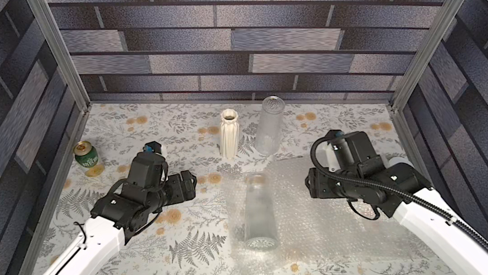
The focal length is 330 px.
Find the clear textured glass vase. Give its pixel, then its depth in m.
(269, 137), 1.007 m
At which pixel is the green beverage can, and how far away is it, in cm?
(86, 155), 95.5 cm
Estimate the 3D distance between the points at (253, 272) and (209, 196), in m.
0.250
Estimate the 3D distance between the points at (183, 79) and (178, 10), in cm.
27.3
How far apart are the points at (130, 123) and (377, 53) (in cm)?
89.5
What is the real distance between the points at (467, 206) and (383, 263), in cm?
29.4
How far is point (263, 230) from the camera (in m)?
0.866
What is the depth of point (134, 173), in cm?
61.4
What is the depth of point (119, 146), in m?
1.112
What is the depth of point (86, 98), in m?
1.255
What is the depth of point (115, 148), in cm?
110.9
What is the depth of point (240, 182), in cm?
101.7
